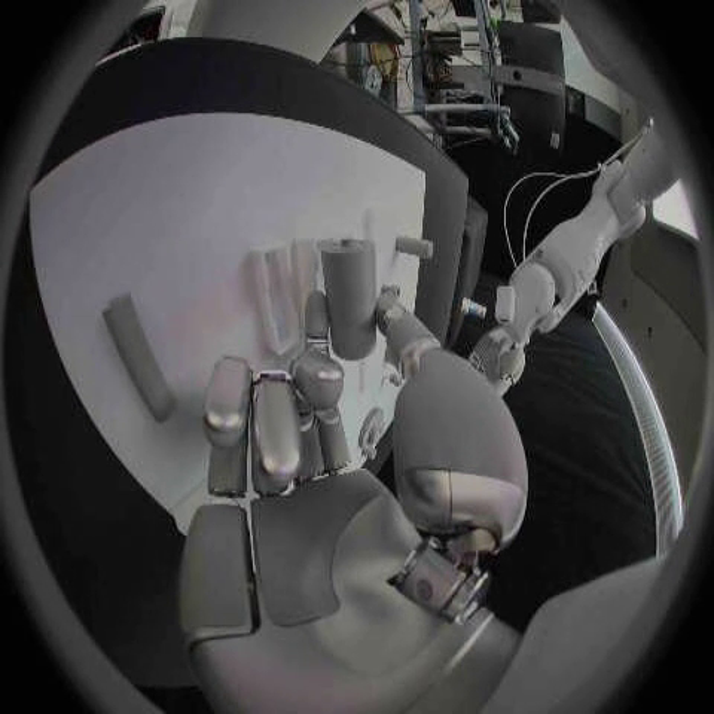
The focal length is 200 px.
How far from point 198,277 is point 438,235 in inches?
16.32

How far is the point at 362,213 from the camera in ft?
0.544

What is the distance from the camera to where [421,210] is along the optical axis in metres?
0.268

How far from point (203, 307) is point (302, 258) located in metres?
0.072

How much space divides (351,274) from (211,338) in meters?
0.087

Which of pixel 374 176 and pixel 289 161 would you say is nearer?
pixel 289 161

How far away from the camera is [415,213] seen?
0.253 meters

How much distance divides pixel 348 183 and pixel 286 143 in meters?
0.063

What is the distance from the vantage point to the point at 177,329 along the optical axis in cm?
8.0

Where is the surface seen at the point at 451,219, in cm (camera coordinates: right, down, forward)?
(25.0, -27.2, 42.0)

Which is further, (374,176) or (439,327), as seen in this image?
(439,327)

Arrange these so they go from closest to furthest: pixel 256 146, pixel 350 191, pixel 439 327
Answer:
1. pixel 256 146
2. pixel 350 191
3. pixel 439 327

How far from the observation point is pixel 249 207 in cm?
9.3

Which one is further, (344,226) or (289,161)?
(344,226)

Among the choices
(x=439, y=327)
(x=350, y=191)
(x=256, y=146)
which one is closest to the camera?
(x=256, y=146)

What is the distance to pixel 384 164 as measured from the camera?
0.562ft

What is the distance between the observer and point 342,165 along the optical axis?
0.133 m

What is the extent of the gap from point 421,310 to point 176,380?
0.397 metres

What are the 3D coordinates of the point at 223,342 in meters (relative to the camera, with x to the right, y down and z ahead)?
(-0.076, -0.006, 0.104)

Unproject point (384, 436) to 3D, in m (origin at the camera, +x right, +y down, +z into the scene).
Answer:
(0.073, 0.145, 0.425)

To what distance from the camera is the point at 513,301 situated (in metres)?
0.271

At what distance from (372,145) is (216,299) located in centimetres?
18.2

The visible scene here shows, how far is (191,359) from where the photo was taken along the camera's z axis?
9.0 centimetres
